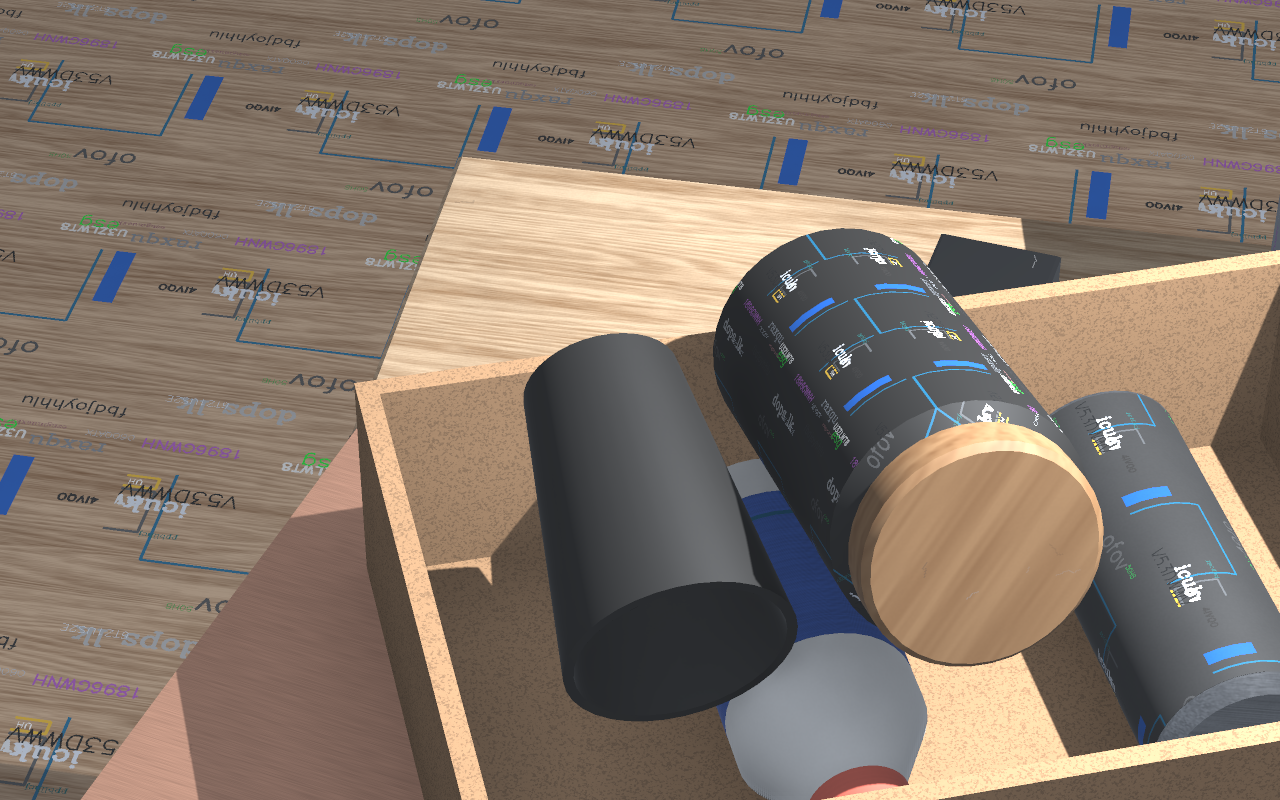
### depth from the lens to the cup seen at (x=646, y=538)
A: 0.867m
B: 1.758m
A

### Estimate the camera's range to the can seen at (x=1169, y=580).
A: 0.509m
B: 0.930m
B

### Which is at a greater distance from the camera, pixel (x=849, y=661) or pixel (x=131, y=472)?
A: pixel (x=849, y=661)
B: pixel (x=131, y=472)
B

